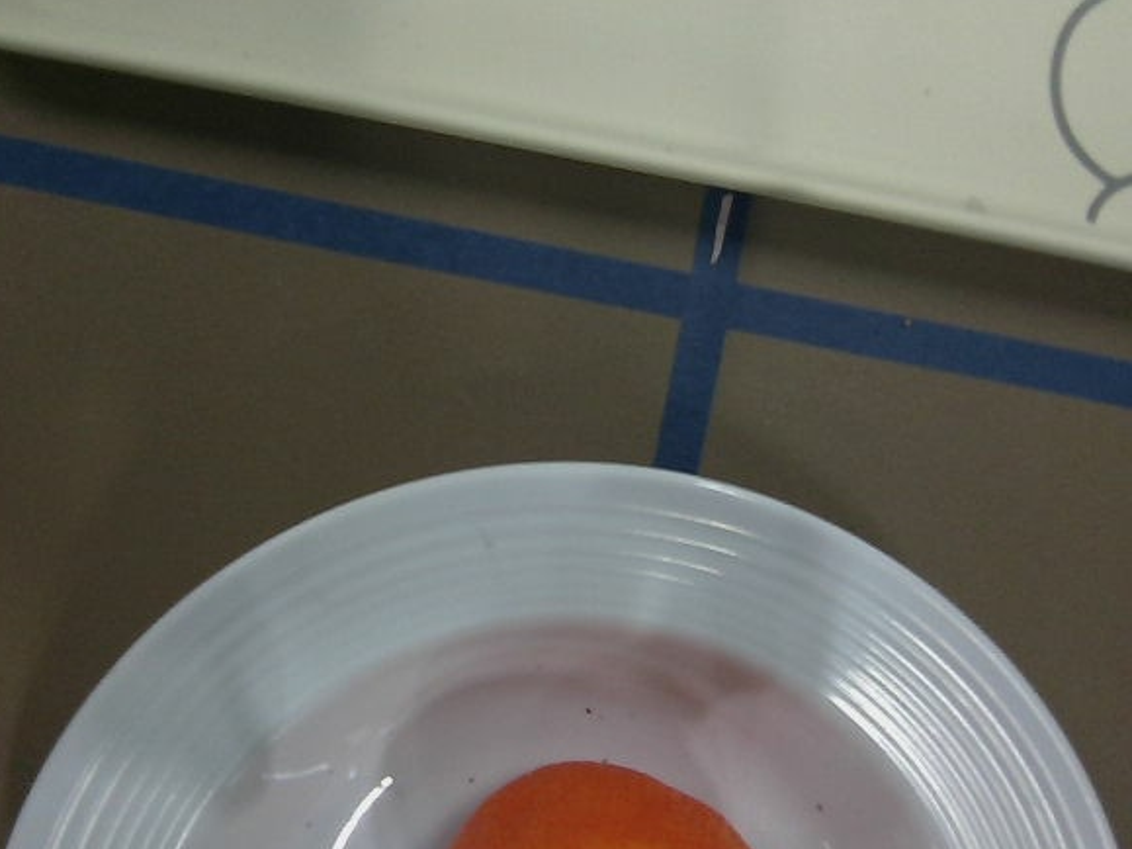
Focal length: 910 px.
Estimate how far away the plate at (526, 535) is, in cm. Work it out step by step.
Physical span ≈ 17.1 cm
Edges: (90, 695), (1037, 695)
Apparent span = 1037 - 90 = 947 px
Depth = focal length × physical span / apparent span = 910 × 17.1 / 947 = 16.4 cm
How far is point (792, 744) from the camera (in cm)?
18.1
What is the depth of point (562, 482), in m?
0.161
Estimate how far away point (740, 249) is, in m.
0.197
